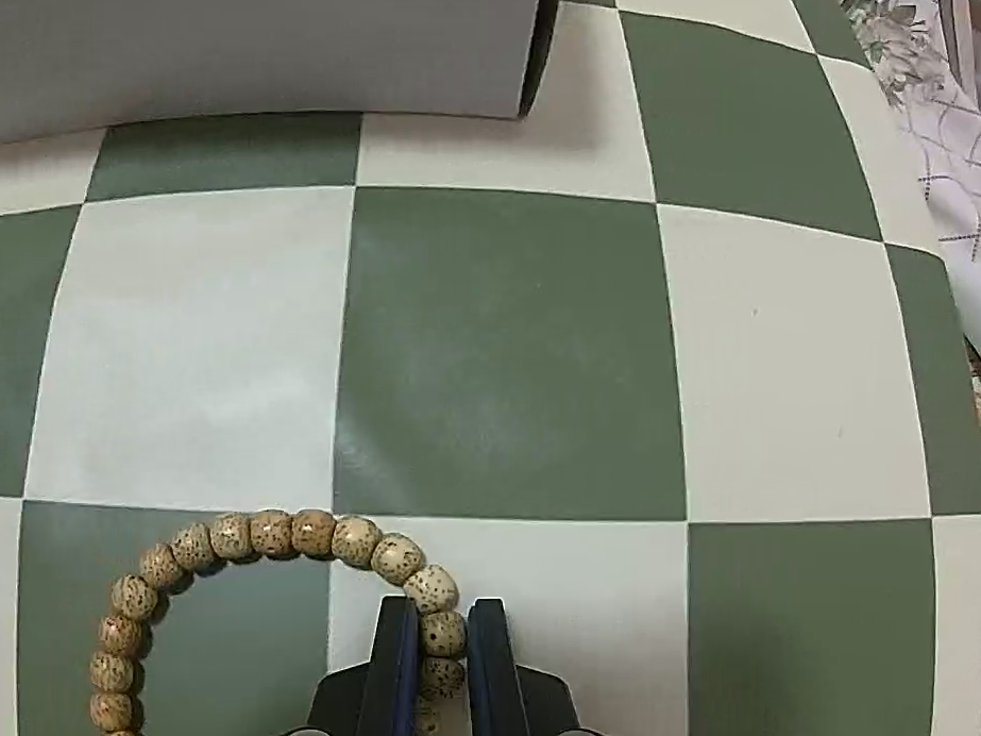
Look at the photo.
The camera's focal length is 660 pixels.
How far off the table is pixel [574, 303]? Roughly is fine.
0 in.
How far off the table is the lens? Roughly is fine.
5 in.
